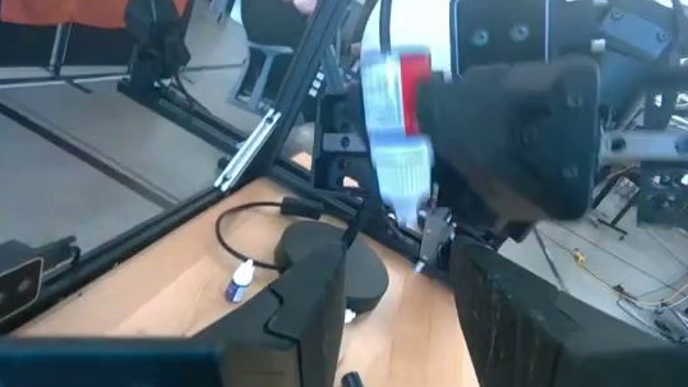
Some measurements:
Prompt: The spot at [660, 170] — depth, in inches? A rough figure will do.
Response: Roughly 6 inches from the viewpoint.

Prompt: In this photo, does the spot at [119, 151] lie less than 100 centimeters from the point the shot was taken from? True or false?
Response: False

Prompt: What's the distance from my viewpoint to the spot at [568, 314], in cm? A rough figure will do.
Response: The spot at [568, 314] sits about 6 centimeters away.

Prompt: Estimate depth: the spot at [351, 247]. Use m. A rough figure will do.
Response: Depth: 0.58 meters.

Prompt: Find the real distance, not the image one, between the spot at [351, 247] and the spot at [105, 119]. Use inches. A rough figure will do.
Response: About 98 inches, straight-line.

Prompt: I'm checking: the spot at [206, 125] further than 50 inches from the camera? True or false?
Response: False

